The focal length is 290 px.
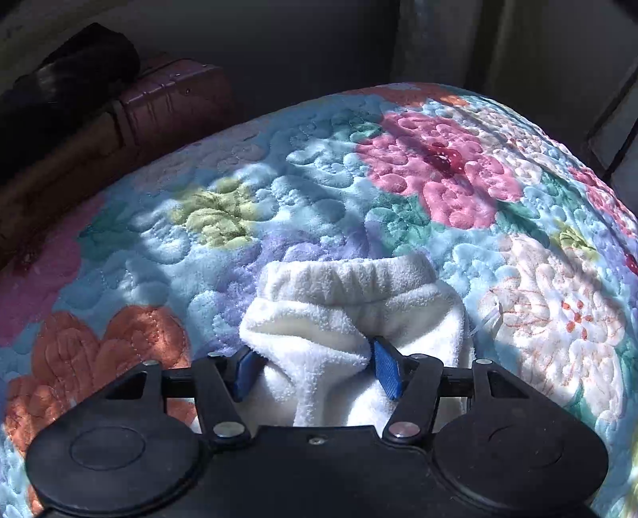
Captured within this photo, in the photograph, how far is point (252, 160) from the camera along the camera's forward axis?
0.211 metres

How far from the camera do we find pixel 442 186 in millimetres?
216

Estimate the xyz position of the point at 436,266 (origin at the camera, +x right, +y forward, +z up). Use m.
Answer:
(0.075, 0.174, 0.006)

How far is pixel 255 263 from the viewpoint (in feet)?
0.549

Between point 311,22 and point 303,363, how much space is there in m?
0.653

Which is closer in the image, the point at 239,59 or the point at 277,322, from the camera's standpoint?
the point at 277,322

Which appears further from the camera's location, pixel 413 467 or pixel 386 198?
pixel 386 198

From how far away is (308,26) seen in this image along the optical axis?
0.448 meters

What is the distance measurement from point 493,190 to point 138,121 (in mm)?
331

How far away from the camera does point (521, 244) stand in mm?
187

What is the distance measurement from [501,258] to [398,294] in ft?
0.400

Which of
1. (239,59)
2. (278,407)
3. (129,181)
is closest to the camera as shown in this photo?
(278,407)

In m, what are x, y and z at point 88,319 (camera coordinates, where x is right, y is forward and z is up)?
(-0.135, 0.137, -0.026)

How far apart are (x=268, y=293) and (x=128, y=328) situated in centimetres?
9.4

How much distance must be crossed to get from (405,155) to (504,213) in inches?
3.84

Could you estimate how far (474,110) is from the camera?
302mm

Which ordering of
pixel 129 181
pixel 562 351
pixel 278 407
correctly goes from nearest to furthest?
pixel 278 407 < pixel 562 351 < pixel 129 181

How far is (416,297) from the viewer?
110 millimetres

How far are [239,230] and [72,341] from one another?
5.05 inches

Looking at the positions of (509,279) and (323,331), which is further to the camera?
(509,279)

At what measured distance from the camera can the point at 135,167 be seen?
0.234 m

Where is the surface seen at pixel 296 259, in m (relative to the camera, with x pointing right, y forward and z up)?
(-0.011, 0.170, 0.009)

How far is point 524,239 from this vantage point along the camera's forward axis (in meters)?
0.189
